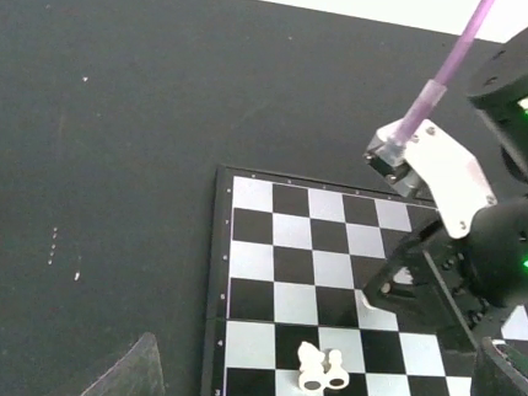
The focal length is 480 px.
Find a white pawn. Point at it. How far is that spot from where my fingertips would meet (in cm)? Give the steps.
Where the fingertips would meet: at (319, 369), depth ≈ 9.6 cm
White pawn: at (337, 378), depth ≈ 30.6 cm
Forward = object depth - fingertip depth = 30.6 - 9.6 = 21.0 cm
Right of the fingertips ≈ 1.3 cm
Down from the fingertips ≈ 7.8 cm
Total distance = √(forward² + right² + down²) = √(21.0² + 1.3² + 7.8²) = 22.4 cm
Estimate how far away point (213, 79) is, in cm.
49.4
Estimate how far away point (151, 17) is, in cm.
52.7
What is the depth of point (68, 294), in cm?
31.4
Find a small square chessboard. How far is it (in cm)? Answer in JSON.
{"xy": [298, 245], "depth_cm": 37.8}
